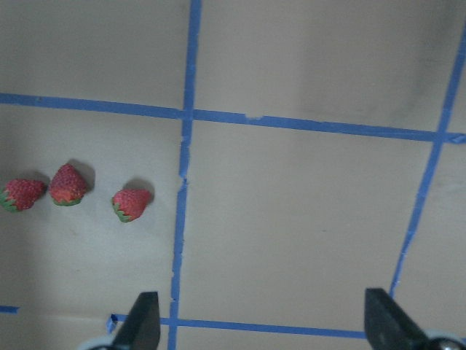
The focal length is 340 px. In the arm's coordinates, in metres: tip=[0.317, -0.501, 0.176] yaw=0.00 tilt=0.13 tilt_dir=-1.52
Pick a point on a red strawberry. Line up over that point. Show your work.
Red strawberry: pixel (20, 193)
Spot straight below the gripper: (246, 191)
Gap right in the image ≈ -0.211 m
Gap up in the image ≈ 0.011 m
Image right, in the arm's axes = (cos(yaw), sin(yaw)) = (cos(0.00), sin(0.00)) = (1.000, 0.000)
Image up, in the arm's axes = (-sin(yaw), cos(yaw)) = (0.000, 1.000)
Move = gap right · image right + gap up · image up = -0.211 · (1.000, 0.000) + 0.011 · (0.000, 1.000) = (-0.211, 0.011) m
New position = tip + move = (0.317, -0.501) + (-0.211, 0.011) = (0.106, -0.490) m
Length of the move = √((-0.211)² + 0.011²) = 0.211 m
Lined up already (within 0.02 m)? 0.211 ≥ 0.02, so no
